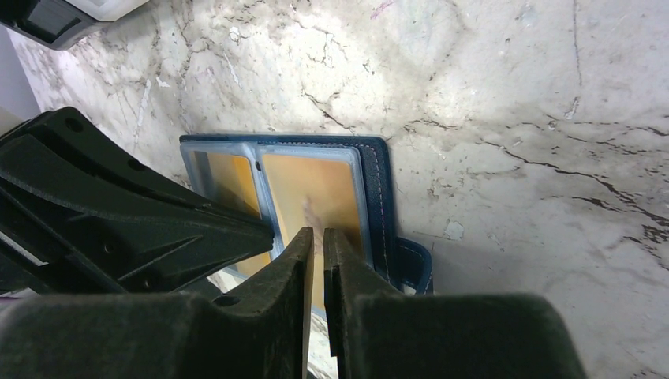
| depth reading for the point at 102,83 | 12.1 inches |
| depth reading for the point at 45,69 | 17.0 inches |
| estimated depth of the point at 575,85 | 3.2 inches |
| the point at 196,48 z distance from camera | 7.2 inches |
| depth of the point at 191,85 | 8.0 inches |
| viewer distance to the point at 84,186 | 5.8 inches |
